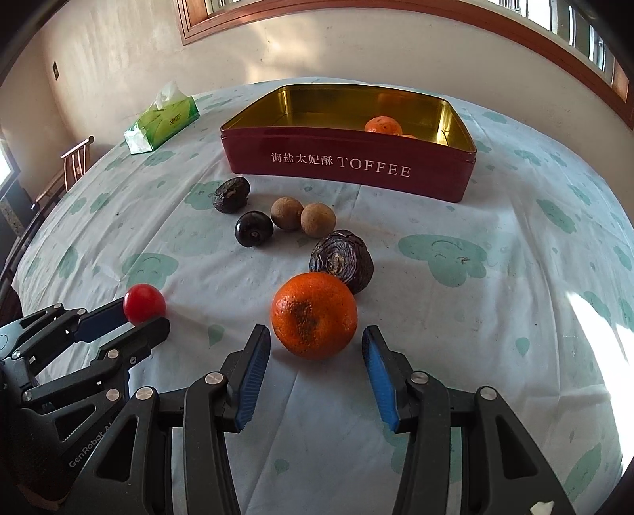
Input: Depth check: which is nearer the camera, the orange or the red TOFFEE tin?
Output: the orange
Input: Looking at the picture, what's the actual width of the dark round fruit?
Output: approximately 27mm
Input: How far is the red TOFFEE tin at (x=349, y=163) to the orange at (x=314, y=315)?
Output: approximately 141mm
